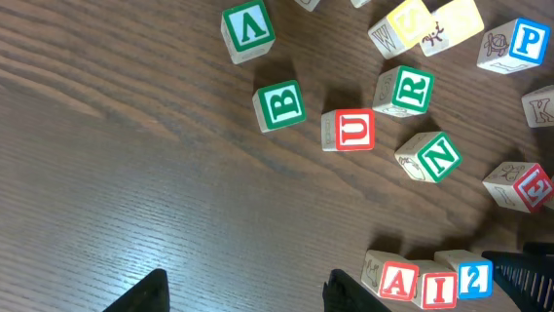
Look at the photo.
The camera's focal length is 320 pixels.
**How far forward is the block near (513, 45), measured from the fingertips along where the gripper points? Use centimetres. Round it. Spell it out.**
nineteen centimetres

**From the tips of the fingers, how far forward along the approach axis is the wooden cube near (518, 184)? Use centimetres. Round it. Spell it out.**
fifteen centimetres

**How should I move, left or right, to get my gripper in line with the block near (513, 45)?**
right

**Side of the wooden cube near (518, 184) with respect to the end effector: left or right?**
right

